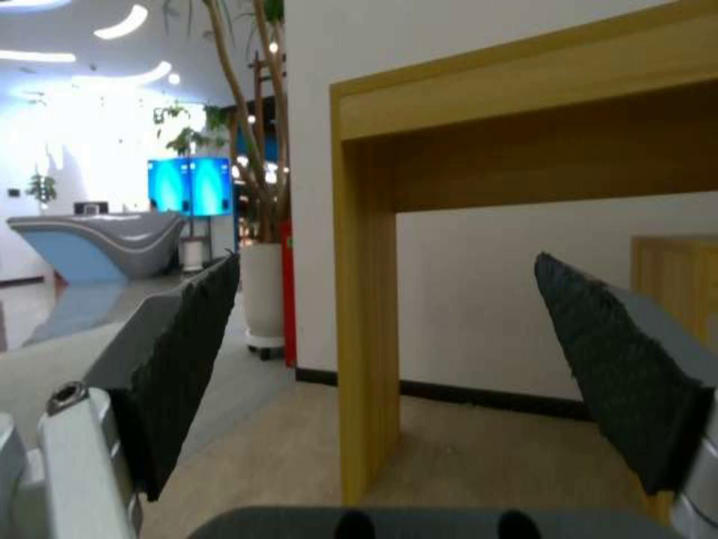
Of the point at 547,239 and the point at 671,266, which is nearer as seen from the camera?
the point at 671,266

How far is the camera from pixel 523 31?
3.864 feet

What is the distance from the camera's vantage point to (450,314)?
1.361 metres

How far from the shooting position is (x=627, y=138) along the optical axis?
2.770ft

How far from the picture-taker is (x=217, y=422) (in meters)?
1.305

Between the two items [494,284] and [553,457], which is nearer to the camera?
[553,457]

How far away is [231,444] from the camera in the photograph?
3.826 ft

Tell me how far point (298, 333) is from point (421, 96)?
1070mm

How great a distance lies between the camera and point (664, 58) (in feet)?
1.901

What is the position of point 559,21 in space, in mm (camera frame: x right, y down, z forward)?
(630, -592, 1133)

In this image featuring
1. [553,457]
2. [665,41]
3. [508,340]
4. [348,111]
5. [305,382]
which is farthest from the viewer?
[305,382]

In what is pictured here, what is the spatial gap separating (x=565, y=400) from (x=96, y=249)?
21.924 feet

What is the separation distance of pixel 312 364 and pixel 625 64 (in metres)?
1.314

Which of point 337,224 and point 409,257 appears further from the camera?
point 409,257

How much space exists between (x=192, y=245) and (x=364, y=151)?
254.13 inches

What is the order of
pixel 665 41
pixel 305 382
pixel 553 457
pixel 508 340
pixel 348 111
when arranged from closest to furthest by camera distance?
pixel 665 41, pixel 348 111, pixel 553 457, pixel 508 340, pixel 305 382

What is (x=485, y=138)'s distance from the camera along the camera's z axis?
0.968 meters

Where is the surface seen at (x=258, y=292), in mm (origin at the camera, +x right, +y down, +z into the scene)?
(-528, 81, 1888)

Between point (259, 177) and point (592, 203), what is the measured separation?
1540 millimetres

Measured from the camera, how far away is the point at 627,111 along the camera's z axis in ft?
2.738

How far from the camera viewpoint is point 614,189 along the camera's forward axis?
0.892 meters

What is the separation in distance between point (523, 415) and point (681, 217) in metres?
0.650

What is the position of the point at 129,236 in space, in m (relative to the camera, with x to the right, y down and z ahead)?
(-3.795, -0.432, 5.947)
